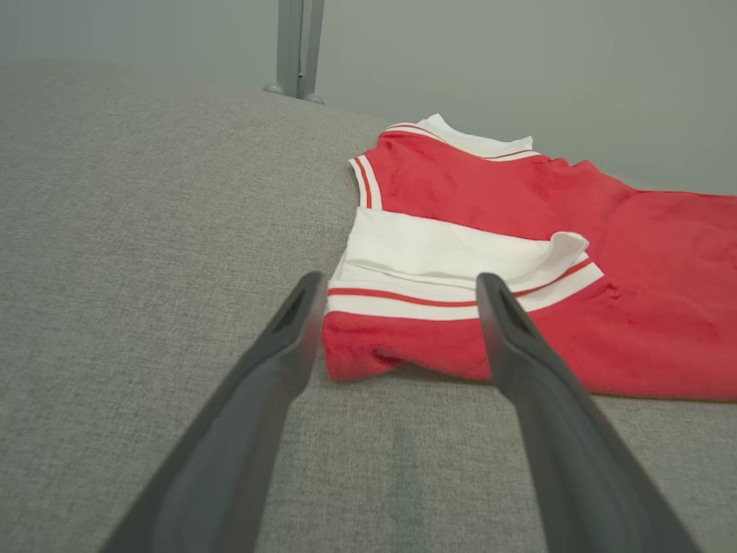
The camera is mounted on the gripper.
The surface at (696, 518) or the surface at (332, 125): which one is nearer the camera?
surface at (696, 518)
does the surface at (627, 246) sit further than 15 centimeters away from the lens
Yes or no?
yes
From the camera's point of view, is the surface at (678, 316) or the surface at (130, 135) farther away?
surface at (130, 135)
Would the surface at (193, 135) be more than 47 centimeters from the camera in this shot? Yes or no?
no
